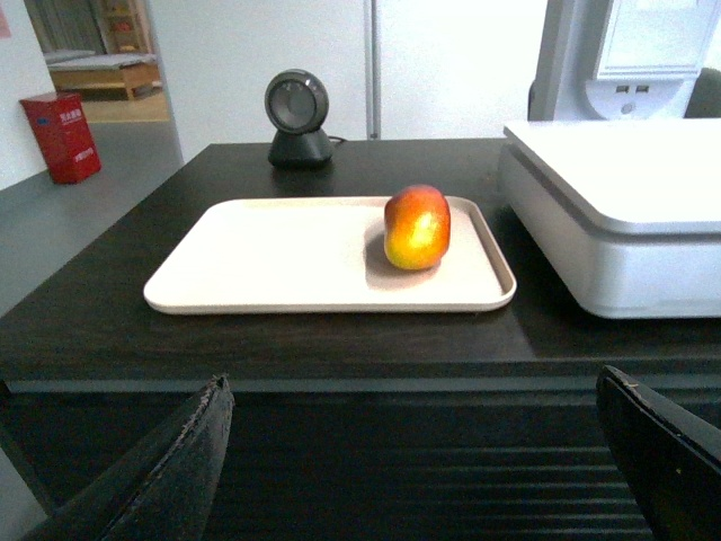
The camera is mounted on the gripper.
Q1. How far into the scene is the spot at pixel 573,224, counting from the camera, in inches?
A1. 13.3 inches.

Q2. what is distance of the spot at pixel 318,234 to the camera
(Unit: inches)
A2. 19.1 inches.

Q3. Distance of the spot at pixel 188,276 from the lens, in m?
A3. 0.416 metres.

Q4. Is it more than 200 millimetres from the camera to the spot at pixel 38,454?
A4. Yes.

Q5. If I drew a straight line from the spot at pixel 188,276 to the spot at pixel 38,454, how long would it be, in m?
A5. 0.183 metres.

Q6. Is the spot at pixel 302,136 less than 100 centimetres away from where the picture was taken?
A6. Yes.

